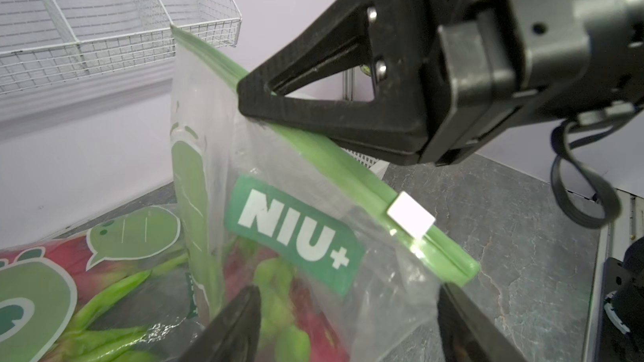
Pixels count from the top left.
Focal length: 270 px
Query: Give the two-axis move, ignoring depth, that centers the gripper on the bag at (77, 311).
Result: 0.289 m to the left, 0.190 m down
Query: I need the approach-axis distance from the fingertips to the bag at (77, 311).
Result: 0.122 m
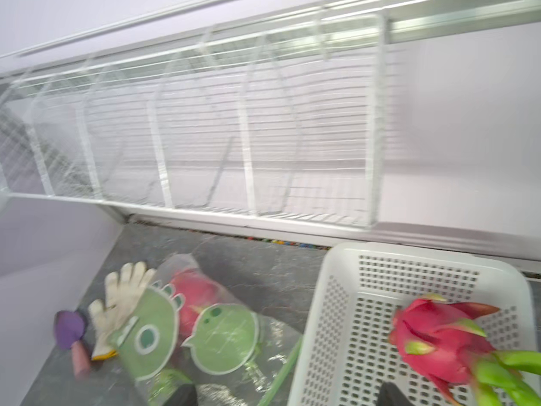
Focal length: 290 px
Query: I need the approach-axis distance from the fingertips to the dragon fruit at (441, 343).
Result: 0.216 m
